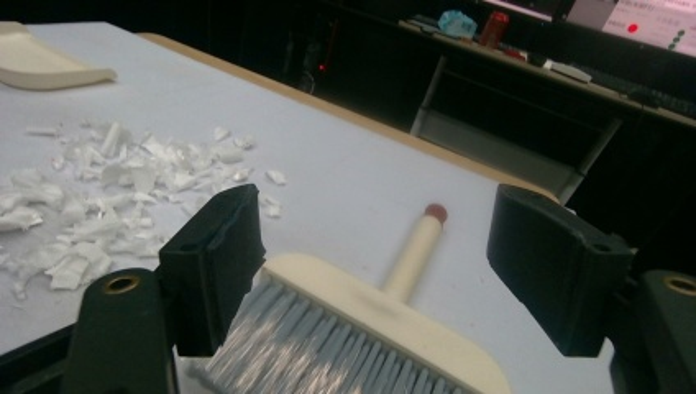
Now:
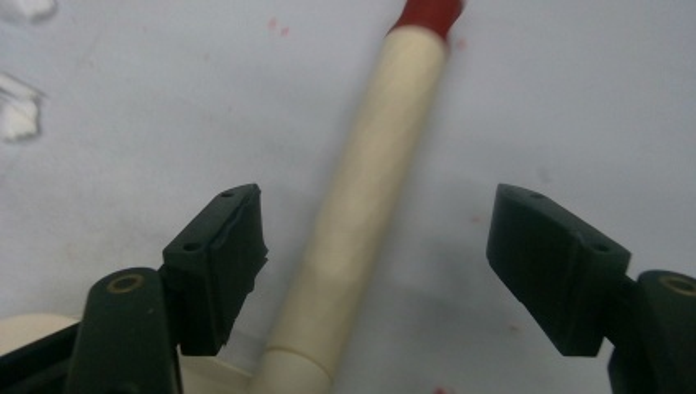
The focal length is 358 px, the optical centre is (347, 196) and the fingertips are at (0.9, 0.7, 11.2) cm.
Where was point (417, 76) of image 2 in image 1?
[430, 231]
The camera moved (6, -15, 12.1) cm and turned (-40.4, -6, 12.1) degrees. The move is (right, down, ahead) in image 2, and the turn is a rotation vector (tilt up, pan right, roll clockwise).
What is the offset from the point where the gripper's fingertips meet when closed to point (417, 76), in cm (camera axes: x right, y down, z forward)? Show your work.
In image 1: (430, 231)
Lens distortion: small
Without the rotation = (430, 231) rotated by (40.4, 6, -12.1) degrees = (472, -87)
Parallax in y = -87 - 76 = -163 px
Pixels from centre = -87 - 196 = -283 px
Depth = (focal length * move down - pixels from centre * move ahead) / parallax = (358 * (-15) - (-283) * 12.1) / (-163) = (-5370 - (-3424.3)) / (-163) = -1945.7 / (-163) = 11.9 cm
Right of the camera = (x - centre x) * depth / focal length = (417 - 347) * 11.9 / 358 = 2.3 cm
Down from the camera = (y - centre y) * depth / focal length = (76 - 196) * 11.9 / 358 = -4.0 cm
From the fingertips = (right, down, depth) - fingertips = (2.3, -4.0, 11.9) - (0.9, 0.7, 11.2) = (1.4, -4.7, 0.7) cm
Between the fingers? no
